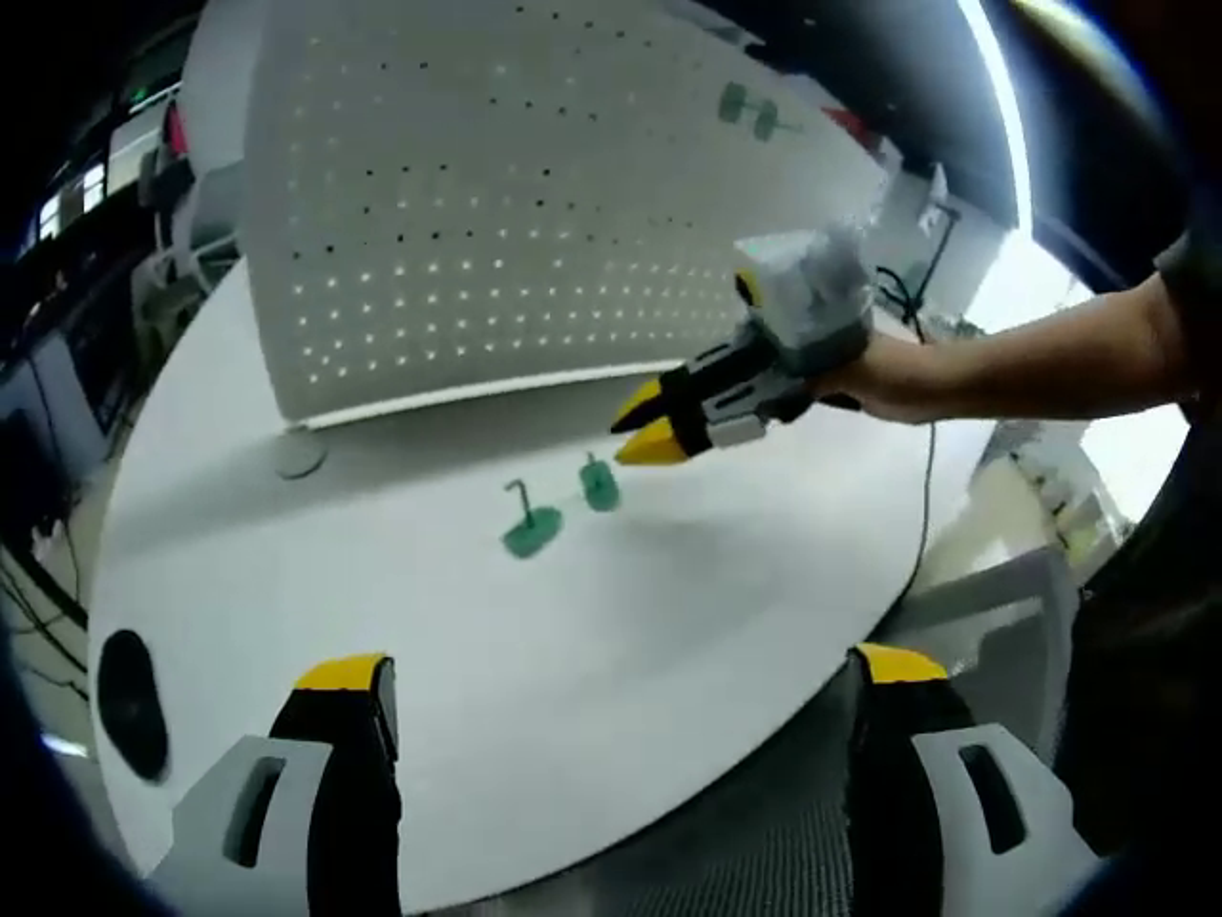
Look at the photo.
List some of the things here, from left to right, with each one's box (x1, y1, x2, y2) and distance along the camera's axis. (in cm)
- green pegboard hook: [502, 480, 563, 560], 27.2 cm
- green pegboard hook: [579, 453, 621, 512], 31.1 cm

